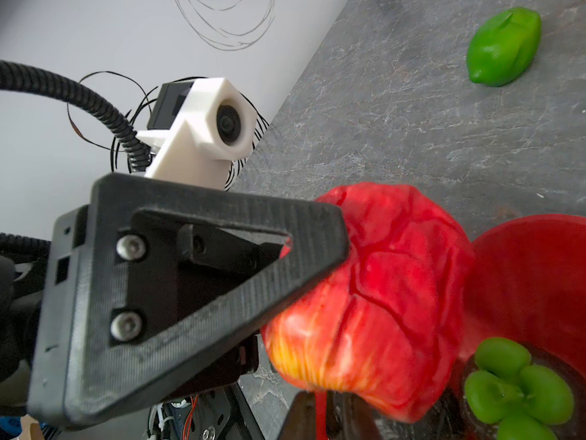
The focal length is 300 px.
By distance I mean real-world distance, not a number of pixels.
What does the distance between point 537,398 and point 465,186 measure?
17.4 centimetres

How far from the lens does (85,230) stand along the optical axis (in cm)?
10.8

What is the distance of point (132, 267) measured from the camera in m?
0.09

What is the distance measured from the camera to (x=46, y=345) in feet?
0.31

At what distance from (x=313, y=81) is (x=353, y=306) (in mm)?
547

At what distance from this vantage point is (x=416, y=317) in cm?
7.6

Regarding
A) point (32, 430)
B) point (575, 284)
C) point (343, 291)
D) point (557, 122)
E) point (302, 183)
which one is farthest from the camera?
point (32, 430)

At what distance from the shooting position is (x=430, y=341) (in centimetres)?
7.5

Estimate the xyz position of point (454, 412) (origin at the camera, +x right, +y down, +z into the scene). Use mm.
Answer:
(90, 101, 152)

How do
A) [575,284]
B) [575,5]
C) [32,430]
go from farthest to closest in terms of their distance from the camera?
[32,430] → [575,5] → [575,284]

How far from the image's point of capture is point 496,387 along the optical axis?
12.4 centimetres

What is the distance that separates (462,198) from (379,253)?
0.21 metres

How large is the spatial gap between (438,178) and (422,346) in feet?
0.77

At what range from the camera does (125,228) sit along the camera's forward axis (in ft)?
0.30

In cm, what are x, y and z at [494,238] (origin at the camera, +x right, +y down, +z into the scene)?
(12.3, 1.1, 16.6)

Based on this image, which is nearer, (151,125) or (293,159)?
(151,125)

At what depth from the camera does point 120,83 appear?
542mm

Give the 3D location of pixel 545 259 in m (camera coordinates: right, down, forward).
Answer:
(0.144, 0.021, 0.153)

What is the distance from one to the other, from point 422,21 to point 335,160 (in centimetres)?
22.1

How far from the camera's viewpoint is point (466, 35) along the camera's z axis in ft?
1.09

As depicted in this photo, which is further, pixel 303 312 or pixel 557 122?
pixel 557 122

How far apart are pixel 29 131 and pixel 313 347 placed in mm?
609

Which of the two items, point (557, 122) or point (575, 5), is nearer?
point (557, 122)
